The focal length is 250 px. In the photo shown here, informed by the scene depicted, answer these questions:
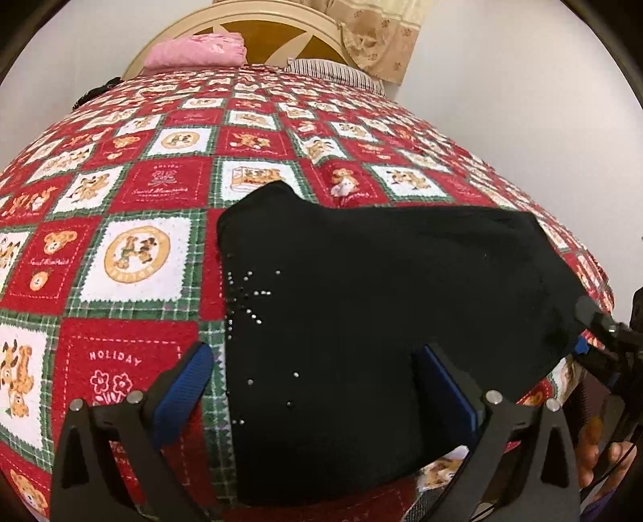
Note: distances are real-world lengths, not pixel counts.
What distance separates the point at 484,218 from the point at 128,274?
256mm

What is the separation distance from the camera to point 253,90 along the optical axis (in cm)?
50.3

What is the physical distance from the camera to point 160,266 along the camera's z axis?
0.13m

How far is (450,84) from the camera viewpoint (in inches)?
51.01

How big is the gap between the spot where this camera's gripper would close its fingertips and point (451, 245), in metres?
0.11

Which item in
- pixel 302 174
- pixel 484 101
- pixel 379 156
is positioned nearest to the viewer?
pixel 302 174

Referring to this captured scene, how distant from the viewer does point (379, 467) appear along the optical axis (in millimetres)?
74

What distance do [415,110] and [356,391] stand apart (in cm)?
225.6

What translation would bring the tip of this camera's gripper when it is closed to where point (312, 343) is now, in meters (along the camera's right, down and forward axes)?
(0.000, -0.005, -0.028)

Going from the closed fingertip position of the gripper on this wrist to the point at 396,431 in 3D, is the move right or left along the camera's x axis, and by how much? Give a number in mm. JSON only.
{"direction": "right", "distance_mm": 35}

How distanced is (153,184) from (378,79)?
6.312 feet

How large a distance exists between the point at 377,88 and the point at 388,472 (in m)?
1.65

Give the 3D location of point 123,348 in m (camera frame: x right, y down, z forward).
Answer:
(-0.097, 0.038, 0.094)

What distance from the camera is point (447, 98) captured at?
4.539ft

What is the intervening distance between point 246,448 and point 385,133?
1.758 ft

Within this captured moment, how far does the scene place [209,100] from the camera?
0.36 meters

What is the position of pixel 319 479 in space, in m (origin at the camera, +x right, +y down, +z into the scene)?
(0.002, 0.079, 0.070)

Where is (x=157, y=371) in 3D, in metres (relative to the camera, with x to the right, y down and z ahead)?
(-0.075, 0.047, 0.093)

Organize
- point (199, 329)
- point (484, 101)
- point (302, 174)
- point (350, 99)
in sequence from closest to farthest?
point (199, 329) → point (302, 174) → point (350, 99) → point (484, 101)

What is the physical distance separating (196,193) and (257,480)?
0.666 ft

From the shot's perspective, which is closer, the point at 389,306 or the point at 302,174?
the point at 389,306

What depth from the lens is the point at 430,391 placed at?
8.7 cm

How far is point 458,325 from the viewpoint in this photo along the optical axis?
4.54 inches

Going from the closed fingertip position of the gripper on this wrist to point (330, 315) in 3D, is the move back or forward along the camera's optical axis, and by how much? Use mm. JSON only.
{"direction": "back", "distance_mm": 20}

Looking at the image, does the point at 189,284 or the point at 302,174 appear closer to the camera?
the point at 189,284

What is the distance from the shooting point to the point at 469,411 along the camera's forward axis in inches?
2.36

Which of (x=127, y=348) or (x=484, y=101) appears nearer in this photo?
(x=127, y=348)
